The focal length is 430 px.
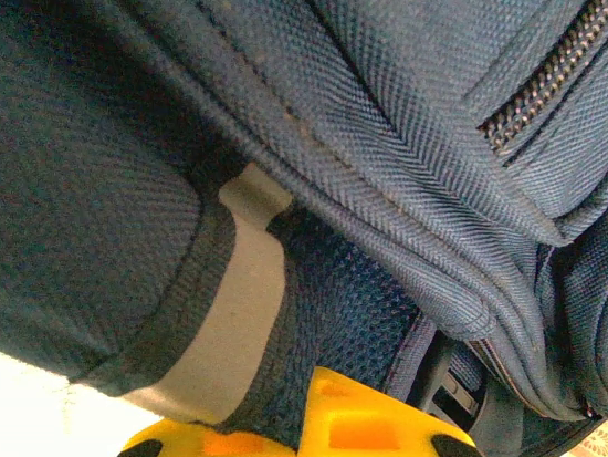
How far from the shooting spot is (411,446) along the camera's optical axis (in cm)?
6.1

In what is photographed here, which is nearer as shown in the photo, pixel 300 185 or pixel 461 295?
pixel 300 185

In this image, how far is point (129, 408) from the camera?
0.144 meters

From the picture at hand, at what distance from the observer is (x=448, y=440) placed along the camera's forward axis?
62 millimetres

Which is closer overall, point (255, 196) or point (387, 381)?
point (255, 196)

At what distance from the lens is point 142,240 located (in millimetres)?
50

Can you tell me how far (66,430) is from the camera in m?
0.132

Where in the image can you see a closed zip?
(555, 64)

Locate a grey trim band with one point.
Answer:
[234,319]

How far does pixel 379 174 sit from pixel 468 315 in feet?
0.140

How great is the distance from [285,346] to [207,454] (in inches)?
0.72

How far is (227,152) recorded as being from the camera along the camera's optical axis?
0.063 metres

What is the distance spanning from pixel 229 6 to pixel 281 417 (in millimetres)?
55

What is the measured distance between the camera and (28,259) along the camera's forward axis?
44 millimetres

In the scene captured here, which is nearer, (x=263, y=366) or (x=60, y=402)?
(x=263, y=366)

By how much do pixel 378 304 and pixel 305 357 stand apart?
0.030m

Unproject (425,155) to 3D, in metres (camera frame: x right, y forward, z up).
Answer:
(0.019, 0.067, 0.011)

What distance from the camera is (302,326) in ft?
0.220

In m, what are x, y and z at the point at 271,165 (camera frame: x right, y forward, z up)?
(-0.005, 0.060, 0.009)
